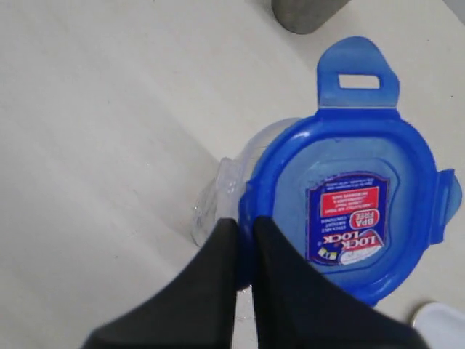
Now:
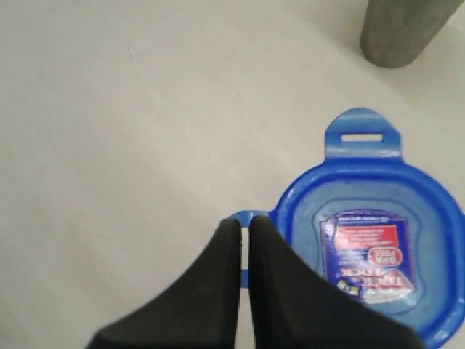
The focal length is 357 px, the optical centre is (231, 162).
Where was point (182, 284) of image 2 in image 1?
on the gripper
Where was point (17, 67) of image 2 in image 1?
out of view
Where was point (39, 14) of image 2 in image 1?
out of view
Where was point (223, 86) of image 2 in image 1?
[131, 25]
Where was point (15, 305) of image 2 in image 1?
out of view
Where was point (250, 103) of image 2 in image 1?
[162, 50]
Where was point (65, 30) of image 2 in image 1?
out of view
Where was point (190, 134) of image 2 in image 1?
[91, 78]
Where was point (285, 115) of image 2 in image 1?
[200, 68]
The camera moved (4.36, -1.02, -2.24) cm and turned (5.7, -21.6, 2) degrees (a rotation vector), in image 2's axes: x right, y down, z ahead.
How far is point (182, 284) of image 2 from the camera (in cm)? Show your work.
In image 1: it moves with the camera, so can't triangulate
Depth ~ 7.5 cm
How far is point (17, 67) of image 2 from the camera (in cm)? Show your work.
In image 1: out of view, so can't triangulate
Depth ~ 40.9 cm
